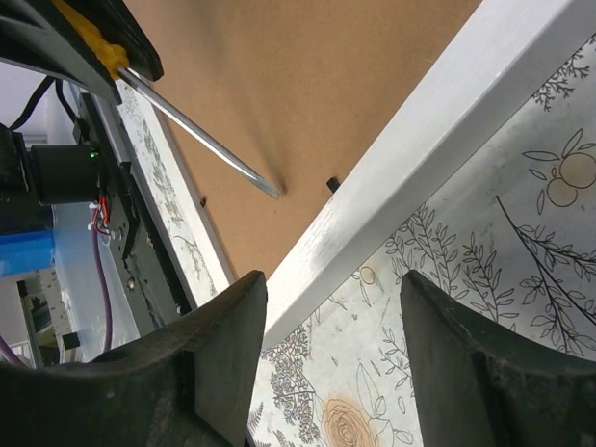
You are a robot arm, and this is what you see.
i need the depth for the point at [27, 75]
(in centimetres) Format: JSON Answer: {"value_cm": 68.8}
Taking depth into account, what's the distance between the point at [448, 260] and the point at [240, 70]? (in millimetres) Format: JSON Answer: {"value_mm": 131}
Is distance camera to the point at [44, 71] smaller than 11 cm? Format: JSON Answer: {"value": false}
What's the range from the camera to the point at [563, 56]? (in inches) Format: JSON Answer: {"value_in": 4.1}
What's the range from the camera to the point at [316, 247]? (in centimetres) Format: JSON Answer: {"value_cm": 16.6}
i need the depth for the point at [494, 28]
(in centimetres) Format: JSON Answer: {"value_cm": 10.0}
